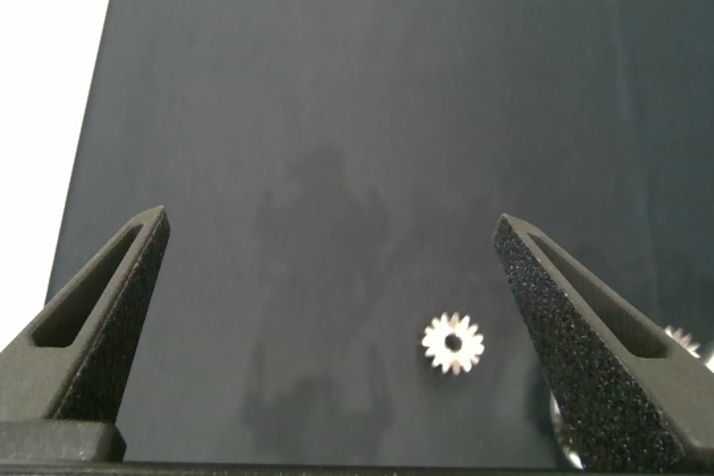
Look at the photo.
| the smaller gear at 452,345 width across | 5.3 cm |
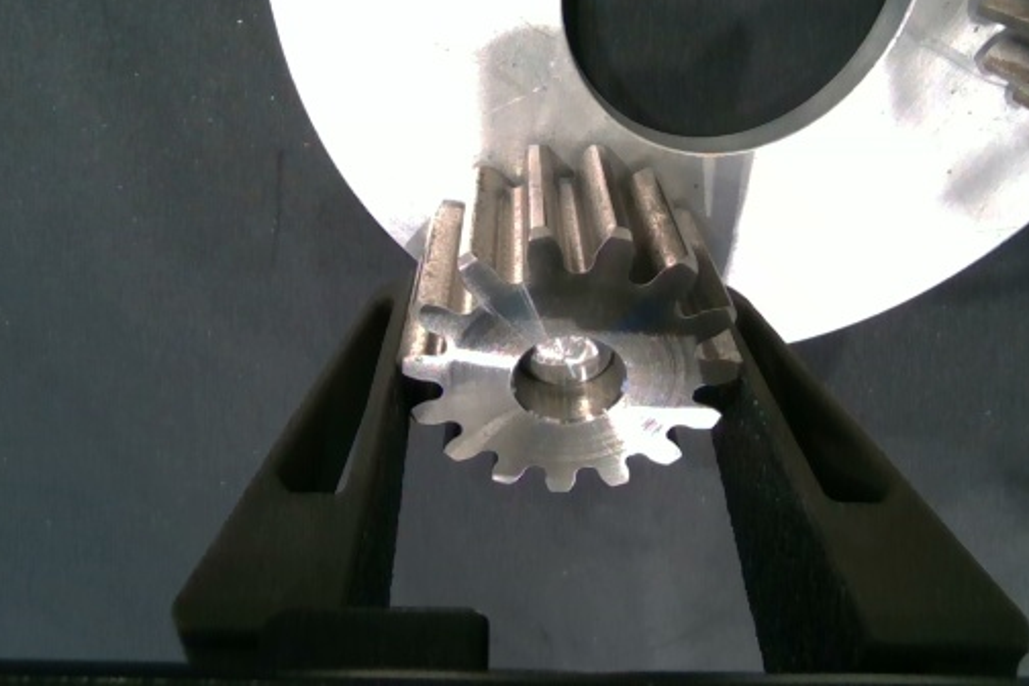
| the larger gear at 568,339 width across | 4.8 cm |
